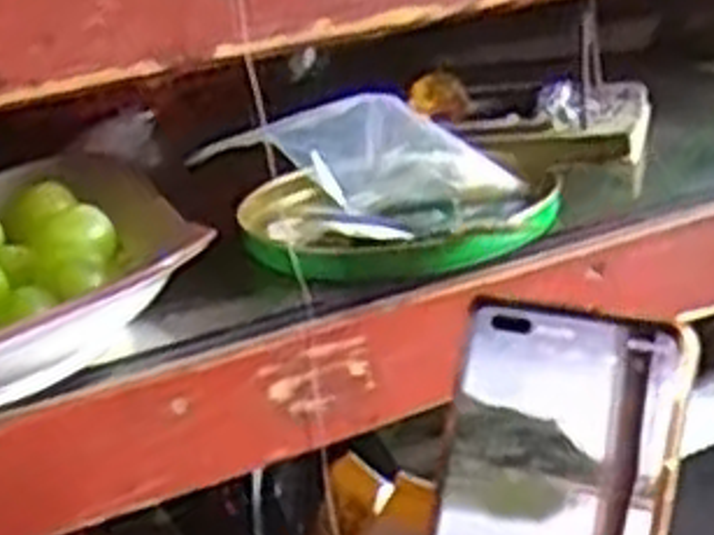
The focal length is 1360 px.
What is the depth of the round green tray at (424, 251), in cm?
54.6
